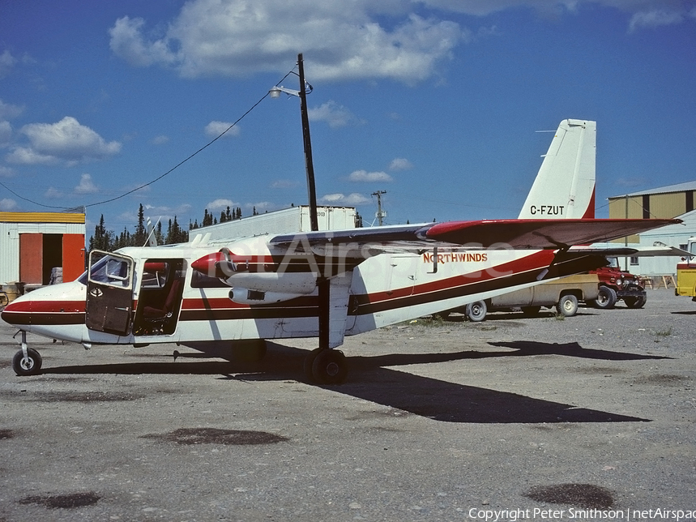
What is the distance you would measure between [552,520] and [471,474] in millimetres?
1163

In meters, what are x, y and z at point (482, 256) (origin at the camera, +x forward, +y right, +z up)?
(13.79, 2.87, 0.09)

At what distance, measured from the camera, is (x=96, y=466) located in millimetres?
6048

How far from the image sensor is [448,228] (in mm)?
7015

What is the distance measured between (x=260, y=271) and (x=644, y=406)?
615 cm

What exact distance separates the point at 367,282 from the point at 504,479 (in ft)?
23.2

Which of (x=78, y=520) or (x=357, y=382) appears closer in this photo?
(x=78, y=520)

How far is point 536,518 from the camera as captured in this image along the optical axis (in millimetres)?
4851

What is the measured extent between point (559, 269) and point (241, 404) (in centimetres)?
787

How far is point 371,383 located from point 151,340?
3.93 metres

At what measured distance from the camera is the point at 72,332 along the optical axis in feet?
36.3

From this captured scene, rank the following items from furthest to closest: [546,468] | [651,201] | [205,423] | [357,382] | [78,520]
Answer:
1. [651,201]
2. [357,382]
3. [205,423]
4. [546,468]
5. [78,520]

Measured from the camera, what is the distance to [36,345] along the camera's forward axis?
55.6 ft

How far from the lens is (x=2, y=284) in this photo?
34.5 meters

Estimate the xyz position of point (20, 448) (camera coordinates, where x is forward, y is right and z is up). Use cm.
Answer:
(667, -338, -194)

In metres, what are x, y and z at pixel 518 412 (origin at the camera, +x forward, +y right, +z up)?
(8.59, 2.27, -2.01)

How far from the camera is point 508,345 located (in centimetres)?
1617

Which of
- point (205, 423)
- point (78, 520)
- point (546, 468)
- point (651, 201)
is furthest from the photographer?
point (651, 201)

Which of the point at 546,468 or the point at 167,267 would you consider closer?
the point at 546,468

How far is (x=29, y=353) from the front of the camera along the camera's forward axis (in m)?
11.4

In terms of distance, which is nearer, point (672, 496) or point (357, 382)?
point (672, 496)

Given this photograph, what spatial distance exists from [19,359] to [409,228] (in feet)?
24.7

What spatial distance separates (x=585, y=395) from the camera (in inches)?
385
